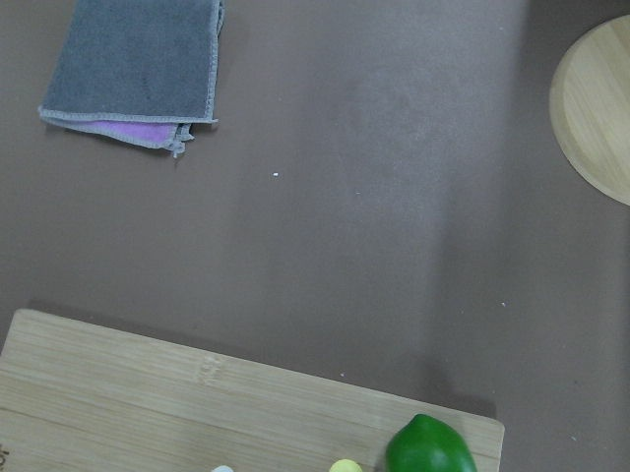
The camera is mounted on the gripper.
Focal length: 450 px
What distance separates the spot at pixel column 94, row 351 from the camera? approx. 30.3 centimetres
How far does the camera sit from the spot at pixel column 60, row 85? approx. 35.1 centimetres
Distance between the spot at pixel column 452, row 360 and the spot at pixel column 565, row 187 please approx. 14.6 centimetres
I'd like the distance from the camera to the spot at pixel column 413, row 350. approx. 30.4 centimetres
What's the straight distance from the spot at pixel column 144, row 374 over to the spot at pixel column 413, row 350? approx. 17.8 centimetres
